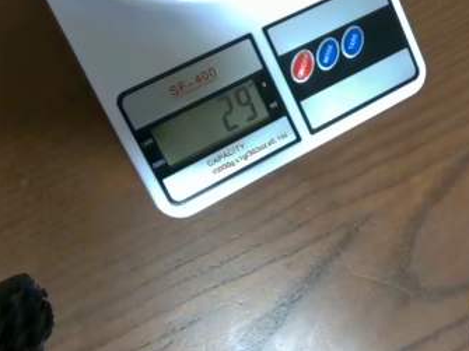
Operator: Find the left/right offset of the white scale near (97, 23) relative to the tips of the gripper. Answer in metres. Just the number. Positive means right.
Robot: -0.072
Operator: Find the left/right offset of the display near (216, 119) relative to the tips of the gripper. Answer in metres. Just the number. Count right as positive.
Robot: -0.023
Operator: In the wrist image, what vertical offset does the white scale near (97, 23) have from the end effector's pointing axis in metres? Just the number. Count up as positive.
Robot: +0.036
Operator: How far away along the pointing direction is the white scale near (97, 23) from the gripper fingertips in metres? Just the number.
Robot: 0.125
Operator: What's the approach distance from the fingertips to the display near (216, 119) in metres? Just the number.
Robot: 0.120
